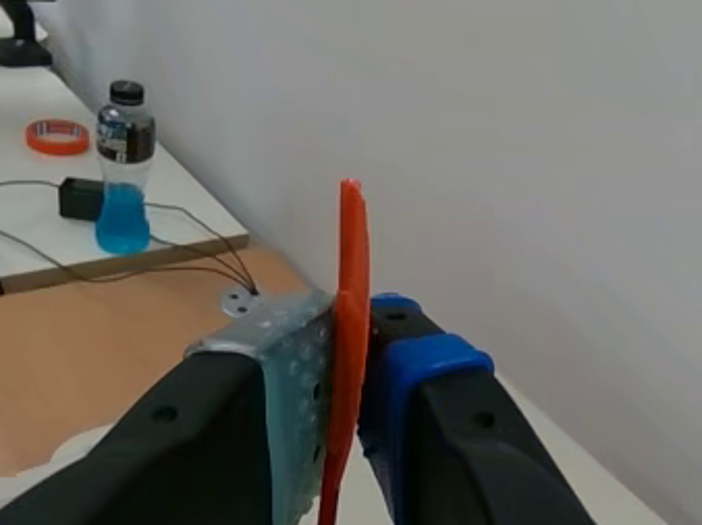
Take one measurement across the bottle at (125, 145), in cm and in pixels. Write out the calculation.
Actual span ≈ 23.0 cm
Edge pixels: (124, 254), (127, 82)
Apparent span = √((127 − 124)² + (254 − 82)²) = 172 px
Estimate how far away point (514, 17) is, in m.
0.766
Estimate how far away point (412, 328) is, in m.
0.116
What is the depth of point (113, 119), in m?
0.980
